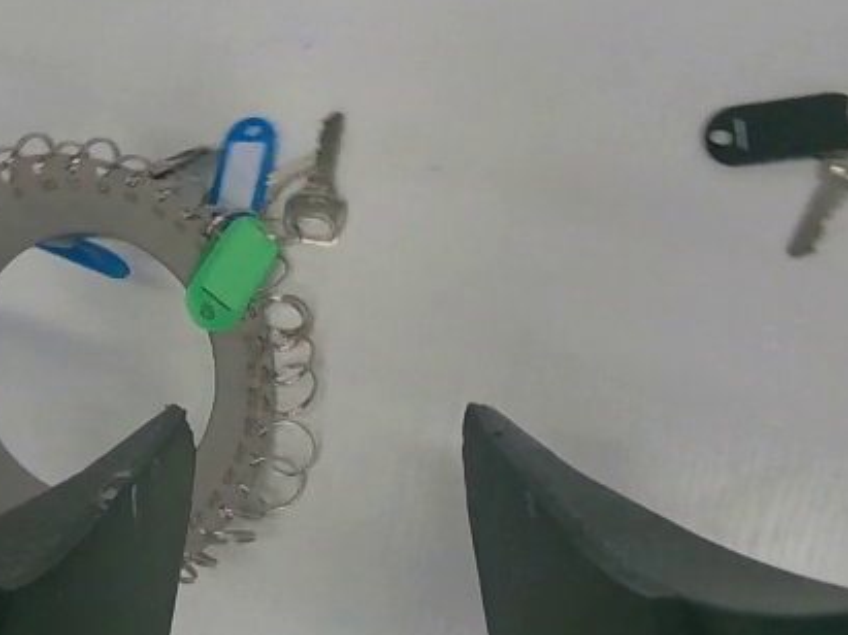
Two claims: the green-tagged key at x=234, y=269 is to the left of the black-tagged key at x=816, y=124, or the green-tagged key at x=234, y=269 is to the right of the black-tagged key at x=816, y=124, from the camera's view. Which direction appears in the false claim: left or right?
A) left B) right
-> B)
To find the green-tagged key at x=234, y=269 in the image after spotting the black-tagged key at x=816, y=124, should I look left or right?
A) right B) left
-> B)
